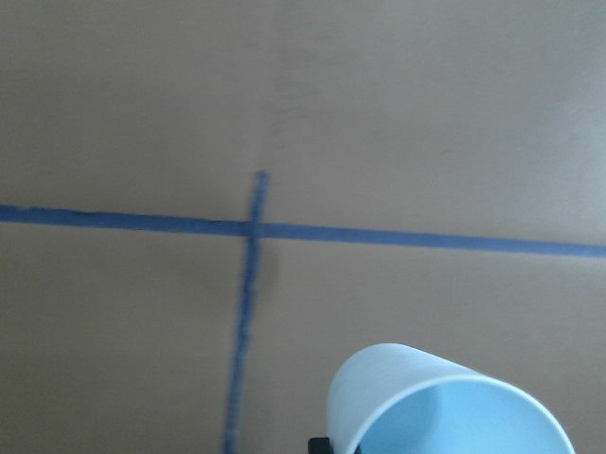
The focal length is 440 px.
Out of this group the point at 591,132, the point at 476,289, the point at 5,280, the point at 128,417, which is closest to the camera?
the point at 5,280

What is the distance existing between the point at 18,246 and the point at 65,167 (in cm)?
5.3

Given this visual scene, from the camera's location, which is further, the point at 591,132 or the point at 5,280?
the point at 591,132

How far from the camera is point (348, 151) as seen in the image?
0.302 metres

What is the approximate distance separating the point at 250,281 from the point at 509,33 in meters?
0.266

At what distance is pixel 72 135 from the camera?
25.9cm

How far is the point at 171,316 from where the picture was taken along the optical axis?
0.910 ft

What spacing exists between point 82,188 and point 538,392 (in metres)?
0.368

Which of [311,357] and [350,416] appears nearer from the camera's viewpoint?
[350,416]

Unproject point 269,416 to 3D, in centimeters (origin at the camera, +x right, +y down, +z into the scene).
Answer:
(-2.3, 12.5, 29.5)

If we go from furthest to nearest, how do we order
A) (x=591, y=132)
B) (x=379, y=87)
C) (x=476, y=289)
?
(x=591, y=132) → (x=476, y=289) → (x=379, y=87)

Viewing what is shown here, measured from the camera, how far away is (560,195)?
350 millimetres

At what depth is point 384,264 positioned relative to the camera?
31.2 centimetres

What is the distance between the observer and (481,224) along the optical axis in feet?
1.087

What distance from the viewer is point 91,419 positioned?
0.267 m

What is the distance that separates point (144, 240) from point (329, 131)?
139 mm

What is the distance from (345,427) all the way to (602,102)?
34.2 cm

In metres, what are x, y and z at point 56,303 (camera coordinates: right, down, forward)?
(-0.146, 0.044, 0.260)

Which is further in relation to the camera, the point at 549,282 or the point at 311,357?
the point at 549,282

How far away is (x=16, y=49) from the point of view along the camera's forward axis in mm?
249

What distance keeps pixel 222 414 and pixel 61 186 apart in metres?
0.174

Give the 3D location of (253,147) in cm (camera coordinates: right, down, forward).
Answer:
(-3.3, -5.4, 28.6)

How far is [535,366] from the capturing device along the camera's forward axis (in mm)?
353
